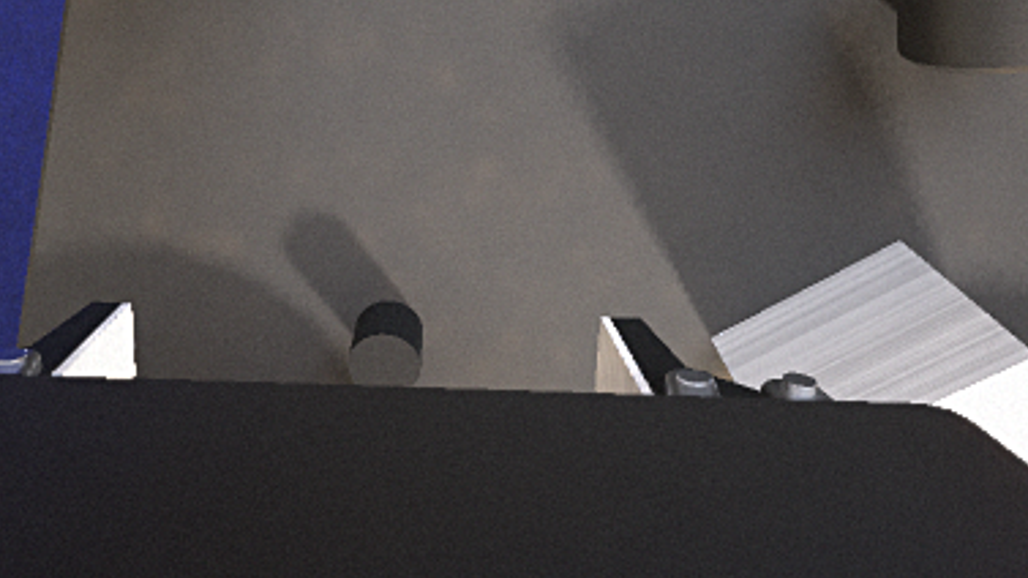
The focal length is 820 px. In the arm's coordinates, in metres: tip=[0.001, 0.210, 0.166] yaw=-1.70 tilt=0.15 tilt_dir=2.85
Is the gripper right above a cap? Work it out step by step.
Cap: pixel (385, 344)
Going straight down, the gripper lands at: (390, 200)
Error right in the image ≈ 0.000 m
Error up in the image ≈ -0.033 m
Image right, in the arm's axes = (cos(yaw), sin(yaw)) = (cos(-1.70), sin(-1.70)) = (-0.129, -0.992)
Image up, in the arm's axes = (-sin(yaw), cos(yaw)) = (0.992, -0.129)
Move = error right × image right + error up × image up = 0.000 × (-0.129, -0.992) + (-0.033) × (0.992, -0.129) = (-0.033, 0.004) m
New position = tip + move = (0.001, 0.210) + (-0.033, 0.004) = (-0.032, 0.214) m
Distance to move = √((-0.033)² + 0.004²) = 0.033 m
Lined up (within 0.02 m)? 0.033 ≥ 0.02, so no
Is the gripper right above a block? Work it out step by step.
Block: pixel (917, 355)
Going straight down, the gripper lands at: (390, 200)
Error right in the image ≈ 0.118 m
Error up in the image ≈ -0.016 m
Image right, in the arm's axes = (cos(yaw), sin(yaw)) = (cos(-1.70), sin(-1.70)) = (-0.129, -0.992)
Image up, in the arm's axes = (-sin(yaw), cos(yaw)) = (0.992, -0.129)
Move = error right × image right + error up × image up = 0.118 × (-0.129, -0.992) + (-0.016) × (0.992, -0.129) = (-0.031, -0.115) m
New position = tip + move = (0.001, 0.210) + (-0.031, -0.115) = (-0.030, 0.095) m
Distance to move = √((-0.031)² + (-0.115)²) = 0.119 m
Lined up (within 0.02 m)? 0.119 ≥ 0.02, so no
